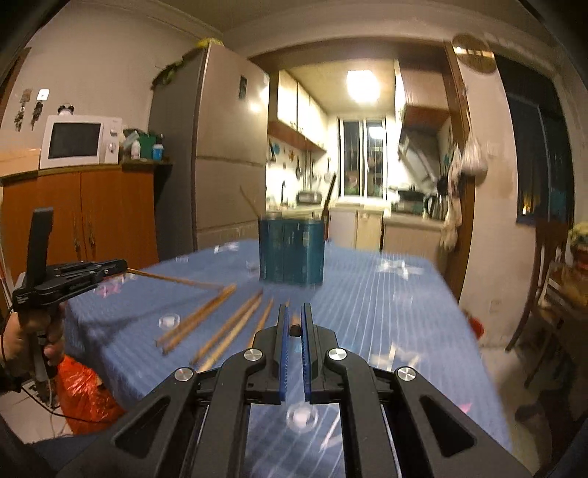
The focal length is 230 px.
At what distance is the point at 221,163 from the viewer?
103.5 cm

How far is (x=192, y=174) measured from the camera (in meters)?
0.930

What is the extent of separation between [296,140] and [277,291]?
2.693 meters

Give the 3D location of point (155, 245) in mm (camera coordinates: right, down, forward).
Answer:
(-708, -30, 1020)

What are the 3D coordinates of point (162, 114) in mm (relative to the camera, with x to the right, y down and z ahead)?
(-777, -814, 1012)

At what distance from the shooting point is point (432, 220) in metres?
1.446

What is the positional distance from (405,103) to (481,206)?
91.4 cm

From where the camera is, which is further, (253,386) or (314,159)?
(314,159)

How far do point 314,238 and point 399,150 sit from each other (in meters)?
2.872

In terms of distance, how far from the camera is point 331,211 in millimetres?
3131

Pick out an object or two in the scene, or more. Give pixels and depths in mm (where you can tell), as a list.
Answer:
- orange plastic bag [85,390]
- microwave [79,141]
- tall fridge [221,154]: 1018 mm
- orange cabinet [85,217]
- wooden chair [537,283]

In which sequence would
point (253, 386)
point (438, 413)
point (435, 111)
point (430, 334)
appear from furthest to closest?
point (435, 111), point (430, 334), point (253, 386), point (438, 413)

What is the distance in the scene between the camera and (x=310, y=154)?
3437mm

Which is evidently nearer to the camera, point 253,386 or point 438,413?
point 438,413

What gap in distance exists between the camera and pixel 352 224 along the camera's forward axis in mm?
3006

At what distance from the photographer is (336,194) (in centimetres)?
352.7

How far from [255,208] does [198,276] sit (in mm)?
858

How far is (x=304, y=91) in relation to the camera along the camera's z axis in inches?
90.53
